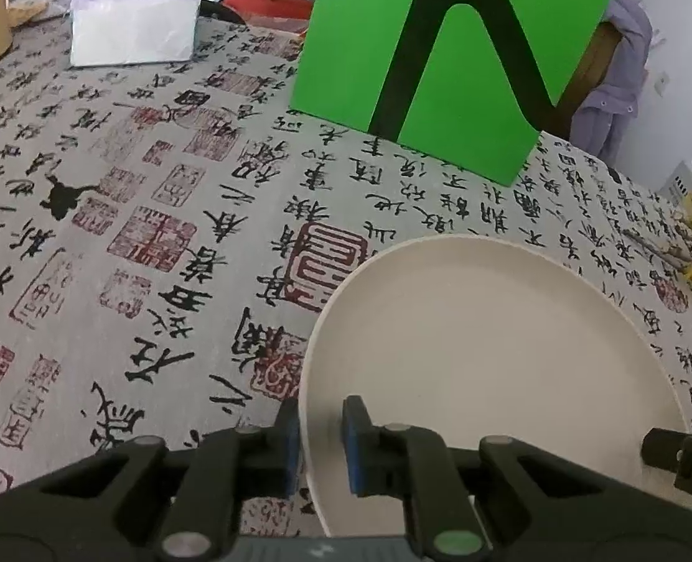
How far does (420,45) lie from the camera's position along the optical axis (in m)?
0.282

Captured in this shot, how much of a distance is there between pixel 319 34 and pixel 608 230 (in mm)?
283

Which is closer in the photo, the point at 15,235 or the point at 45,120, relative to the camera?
the point at 15,235

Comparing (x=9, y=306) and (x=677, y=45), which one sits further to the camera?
(x=677, y=45)

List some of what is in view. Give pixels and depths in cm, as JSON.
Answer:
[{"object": "calligraphy tablecloth", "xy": [49, 254], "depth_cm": 19.5}]

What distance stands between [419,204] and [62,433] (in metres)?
0.239

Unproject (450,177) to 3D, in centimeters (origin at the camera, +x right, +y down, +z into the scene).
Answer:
(7.5, -7.4, 32.3)

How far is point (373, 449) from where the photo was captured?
104mm

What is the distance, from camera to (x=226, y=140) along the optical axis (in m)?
0.286

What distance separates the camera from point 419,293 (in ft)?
0.705

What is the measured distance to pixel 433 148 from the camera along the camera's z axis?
33.4 cm

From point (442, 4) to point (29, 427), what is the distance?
1.052 feet

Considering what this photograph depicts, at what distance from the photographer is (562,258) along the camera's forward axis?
305 millimetres

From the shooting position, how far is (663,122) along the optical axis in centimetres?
137.9

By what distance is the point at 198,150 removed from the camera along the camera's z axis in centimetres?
27.2

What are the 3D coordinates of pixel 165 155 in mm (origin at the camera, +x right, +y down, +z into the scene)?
(-109, -77, 261)

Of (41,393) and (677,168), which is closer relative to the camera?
(41,393)

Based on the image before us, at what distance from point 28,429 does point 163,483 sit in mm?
106
